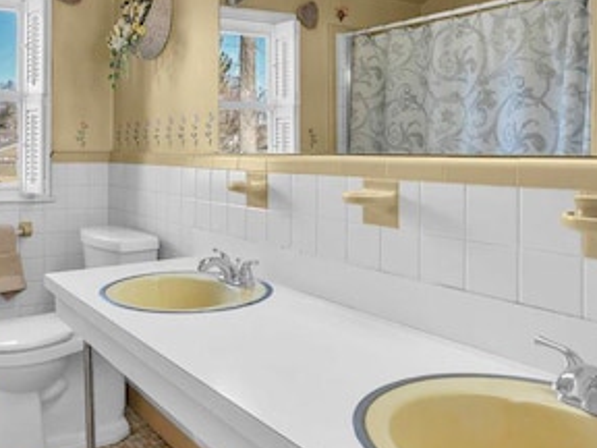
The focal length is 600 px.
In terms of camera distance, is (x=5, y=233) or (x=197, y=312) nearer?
(x=197, y=312)

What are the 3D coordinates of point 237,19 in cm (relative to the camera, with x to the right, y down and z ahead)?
(-21, -68, 193)

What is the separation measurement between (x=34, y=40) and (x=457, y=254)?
218 centimetres

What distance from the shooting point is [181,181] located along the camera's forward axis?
2.31 meters

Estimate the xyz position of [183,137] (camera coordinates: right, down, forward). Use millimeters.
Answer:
(-462, -341, 2297)

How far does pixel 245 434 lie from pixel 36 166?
2.09m

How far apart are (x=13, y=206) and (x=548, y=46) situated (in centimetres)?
226

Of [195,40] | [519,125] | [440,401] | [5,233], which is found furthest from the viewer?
[5,233]

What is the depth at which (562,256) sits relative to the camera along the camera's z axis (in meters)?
1.20

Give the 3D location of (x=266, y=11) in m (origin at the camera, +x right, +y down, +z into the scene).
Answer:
(-0.11, -0.67, 1.83)

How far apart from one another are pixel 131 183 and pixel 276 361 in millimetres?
1714

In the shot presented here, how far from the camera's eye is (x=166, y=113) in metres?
2.39

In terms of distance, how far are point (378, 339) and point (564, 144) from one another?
1.72 feet

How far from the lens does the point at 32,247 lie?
2668 millimetres

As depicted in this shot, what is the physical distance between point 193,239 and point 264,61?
753mm

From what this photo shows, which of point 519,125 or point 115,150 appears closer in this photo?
point 519,125

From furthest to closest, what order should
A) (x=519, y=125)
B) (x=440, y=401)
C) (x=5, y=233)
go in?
(x=5, y=233)
(x=519, y=125)
(x=440, y=401)

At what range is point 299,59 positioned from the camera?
1.75 m

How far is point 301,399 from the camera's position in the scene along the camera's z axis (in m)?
1.03

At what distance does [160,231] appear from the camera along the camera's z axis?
2482 millimetres

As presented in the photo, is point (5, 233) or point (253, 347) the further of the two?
point (5, 233)

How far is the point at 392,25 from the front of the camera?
1.51 meters

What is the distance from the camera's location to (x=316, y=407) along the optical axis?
1.00 m
